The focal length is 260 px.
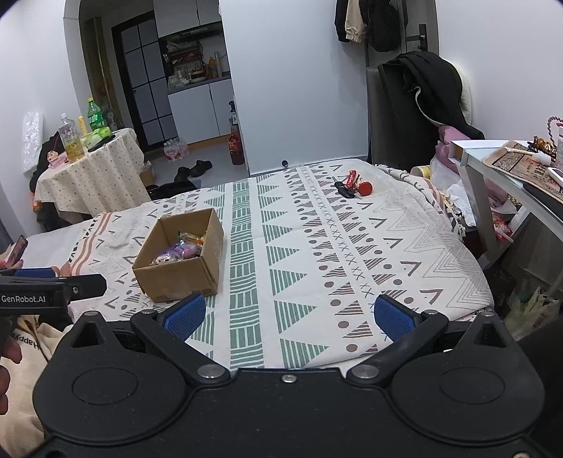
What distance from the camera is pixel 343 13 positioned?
3.798 ft

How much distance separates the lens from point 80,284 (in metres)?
0.15

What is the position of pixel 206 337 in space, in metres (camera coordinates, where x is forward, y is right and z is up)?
(0.428, -0.148, -0.191)

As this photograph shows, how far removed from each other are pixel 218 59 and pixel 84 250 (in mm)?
3038

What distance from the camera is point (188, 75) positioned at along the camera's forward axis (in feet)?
8.51

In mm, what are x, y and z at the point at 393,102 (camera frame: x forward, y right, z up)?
(820, 381, 466)

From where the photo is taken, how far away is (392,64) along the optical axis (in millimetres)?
766

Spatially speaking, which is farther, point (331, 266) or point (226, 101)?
point (226, 101)

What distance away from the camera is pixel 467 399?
38mm

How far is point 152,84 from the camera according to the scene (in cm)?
276.7

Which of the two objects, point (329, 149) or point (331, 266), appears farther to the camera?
point (329, 149)

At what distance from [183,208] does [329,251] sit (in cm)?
54.4

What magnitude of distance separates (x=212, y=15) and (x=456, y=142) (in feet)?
10.04

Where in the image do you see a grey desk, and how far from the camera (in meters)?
(488, 171), 0.358 meters

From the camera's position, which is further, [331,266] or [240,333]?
[331,266]

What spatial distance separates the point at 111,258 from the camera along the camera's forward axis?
2.217ft

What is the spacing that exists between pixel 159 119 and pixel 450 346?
12.729 ft

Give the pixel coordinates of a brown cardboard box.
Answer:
[176, 278]

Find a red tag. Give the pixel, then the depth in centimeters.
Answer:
[352,186], 77.7 centimeters

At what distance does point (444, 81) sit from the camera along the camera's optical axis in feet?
2.32
